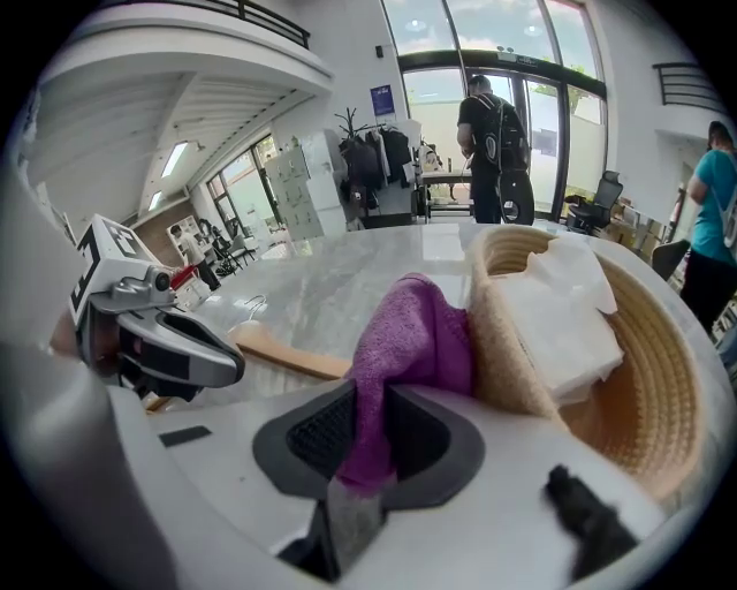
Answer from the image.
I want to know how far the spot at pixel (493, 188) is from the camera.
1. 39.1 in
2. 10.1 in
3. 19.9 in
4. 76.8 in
1. 39.1 in
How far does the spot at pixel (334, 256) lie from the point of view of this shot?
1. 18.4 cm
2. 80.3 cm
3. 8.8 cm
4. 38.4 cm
4. 38.4 cm
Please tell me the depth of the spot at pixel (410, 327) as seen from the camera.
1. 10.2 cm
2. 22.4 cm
1. 10.2 cm
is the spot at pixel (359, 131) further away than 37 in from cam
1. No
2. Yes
2. Yes
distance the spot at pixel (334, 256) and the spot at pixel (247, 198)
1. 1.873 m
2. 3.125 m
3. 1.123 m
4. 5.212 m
4. 5.212 m
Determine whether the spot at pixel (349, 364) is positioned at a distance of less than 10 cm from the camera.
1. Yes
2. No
2. No
